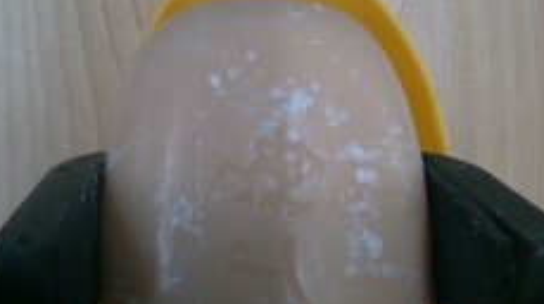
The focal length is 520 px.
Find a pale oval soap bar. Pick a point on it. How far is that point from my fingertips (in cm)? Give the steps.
Where the fingertips would meet: pixel (260, 193), depth ≈ 11.2 cm
Pale oval soap bar: pixel (267, 262), depth ≈ 6.7 cm
Ahead = object depth - fingertip depth = 6.7 - 11.2 = -4.5 cm
Right of the fingertips ≈ -0.3 cm
Down from the fingertips ≈ 0.6 cm
Total distance = √(ahead² + right² + down²) = √((-4.5)² + (-0.3)² + 0.6²) = 4.5 cm
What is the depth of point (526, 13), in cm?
17.4
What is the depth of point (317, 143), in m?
0.070
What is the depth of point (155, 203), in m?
0.071
